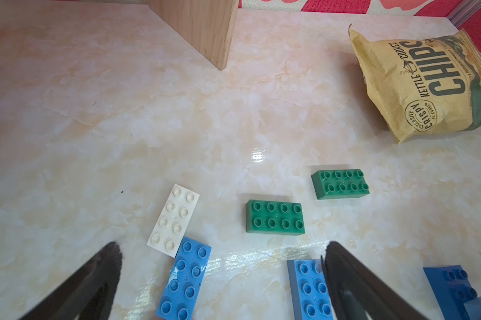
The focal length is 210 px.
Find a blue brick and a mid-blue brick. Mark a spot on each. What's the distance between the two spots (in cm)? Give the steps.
Blue brick: at (176, 308), depth ≈ 19.3 cm
Mid-blue brick: at (448, 278), depth ≈ 23.3 cm
Difference across the image ≈ 28.8 cm
Depth difference = 23.3 - 19.3 = 4.0 cm
Distance = √(difference across the image² + depth difference²) = √(28.8² + 4.0²) = 29.1 cm
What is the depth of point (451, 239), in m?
0.281
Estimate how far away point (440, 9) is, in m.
0.584
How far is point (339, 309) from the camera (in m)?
0.084
